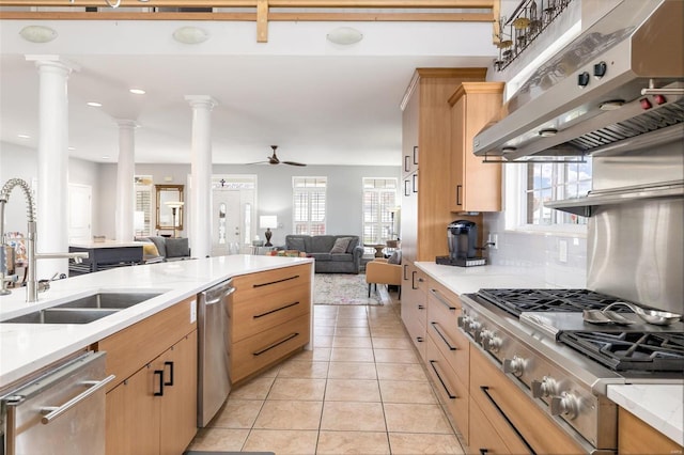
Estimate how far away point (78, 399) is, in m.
1.037
